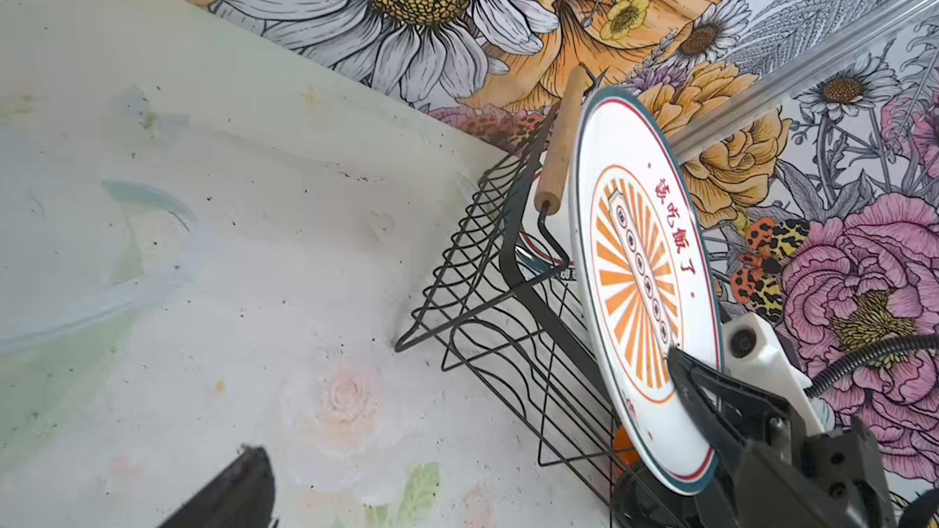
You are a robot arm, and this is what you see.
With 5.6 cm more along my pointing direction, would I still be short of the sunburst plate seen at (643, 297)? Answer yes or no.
Yes.
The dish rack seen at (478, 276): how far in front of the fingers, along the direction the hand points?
38.5 cm.
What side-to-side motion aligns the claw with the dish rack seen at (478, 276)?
Left 2.8 cm.
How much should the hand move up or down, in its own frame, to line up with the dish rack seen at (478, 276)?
Down 21.7 cm.
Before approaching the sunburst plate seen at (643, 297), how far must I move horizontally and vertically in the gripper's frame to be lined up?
Right 7.1 cm, down 5.8 cm.
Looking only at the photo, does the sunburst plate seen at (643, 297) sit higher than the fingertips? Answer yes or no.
Yes.
